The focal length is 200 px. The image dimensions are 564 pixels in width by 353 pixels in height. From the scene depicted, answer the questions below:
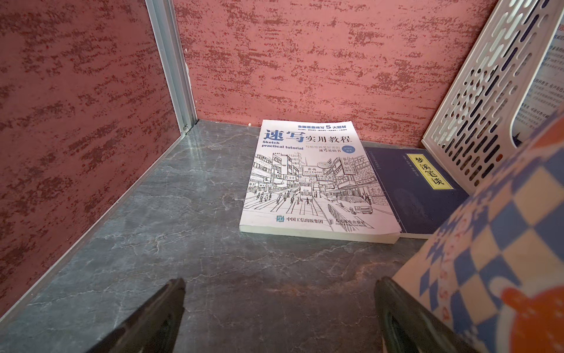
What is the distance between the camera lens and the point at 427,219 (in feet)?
0.856

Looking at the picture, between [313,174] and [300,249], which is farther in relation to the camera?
[313,174]

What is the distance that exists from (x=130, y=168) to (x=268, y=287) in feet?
1.006

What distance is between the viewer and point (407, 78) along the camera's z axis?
0.370m

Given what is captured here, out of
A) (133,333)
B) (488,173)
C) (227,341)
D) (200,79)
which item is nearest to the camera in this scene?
(133,333)

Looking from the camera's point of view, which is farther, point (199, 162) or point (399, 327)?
point (199, 162)

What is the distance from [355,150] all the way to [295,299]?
25.1 cm

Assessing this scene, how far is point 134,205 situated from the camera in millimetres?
256

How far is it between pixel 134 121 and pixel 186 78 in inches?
5.63

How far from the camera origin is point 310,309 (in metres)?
0.183

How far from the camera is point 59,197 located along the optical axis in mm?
240

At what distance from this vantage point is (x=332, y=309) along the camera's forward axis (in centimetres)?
18.4

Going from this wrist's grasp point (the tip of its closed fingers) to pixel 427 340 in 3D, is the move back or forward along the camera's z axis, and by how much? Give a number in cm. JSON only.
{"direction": "back", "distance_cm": 3.2}

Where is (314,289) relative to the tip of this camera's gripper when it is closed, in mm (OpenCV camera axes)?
(34, 55, 101)

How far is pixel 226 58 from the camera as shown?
393 mm

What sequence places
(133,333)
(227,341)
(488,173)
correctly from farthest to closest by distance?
(488,173) > (227,341) > (133,333)

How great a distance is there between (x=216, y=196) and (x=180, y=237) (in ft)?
0.223

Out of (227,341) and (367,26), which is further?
(367,26)

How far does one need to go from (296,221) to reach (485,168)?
285mm

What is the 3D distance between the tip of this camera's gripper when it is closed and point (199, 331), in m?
0.121

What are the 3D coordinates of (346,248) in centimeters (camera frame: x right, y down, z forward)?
(7.7, 8.0, 23.1)

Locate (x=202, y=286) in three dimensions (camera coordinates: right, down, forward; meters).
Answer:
(-0.074, 0.101, 0.191)

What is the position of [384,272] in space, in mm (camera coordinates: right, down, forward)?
(113, 98, 213)

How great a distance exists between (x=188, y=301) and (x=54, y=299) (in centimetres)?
11.8

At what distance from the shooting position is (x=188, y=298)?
0.602ft

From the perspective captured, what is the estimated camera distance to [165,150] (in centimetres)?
42.5

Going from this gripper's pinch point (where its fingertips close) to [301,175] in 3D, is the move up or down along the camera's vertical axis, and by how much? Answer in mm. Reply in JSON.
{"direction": "up", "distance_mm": 51}
